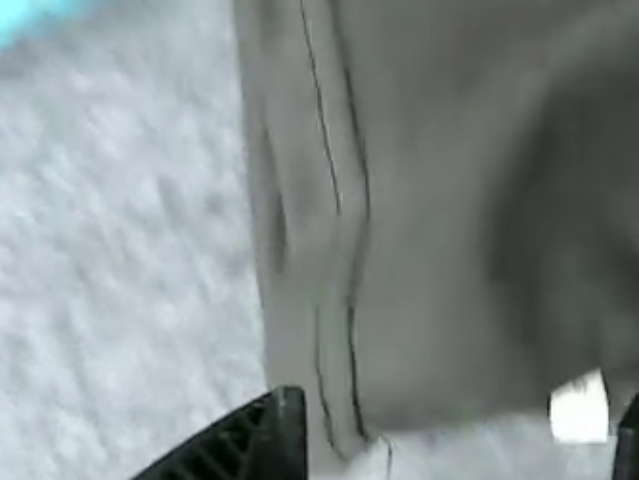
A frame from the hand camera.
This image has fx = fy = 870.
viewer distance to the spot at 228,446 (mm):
114
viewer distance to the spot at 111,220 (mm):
193
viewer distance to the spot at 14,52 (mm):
186
